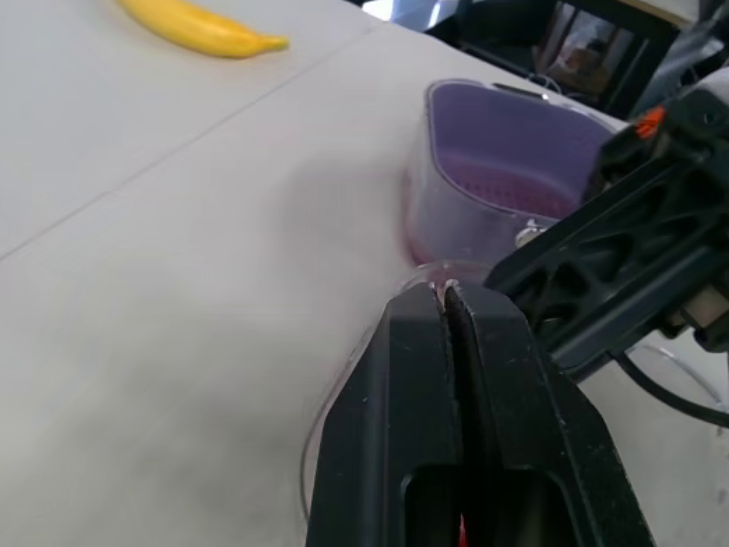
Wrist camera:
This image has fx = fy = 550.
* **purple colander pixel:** (514, 166)
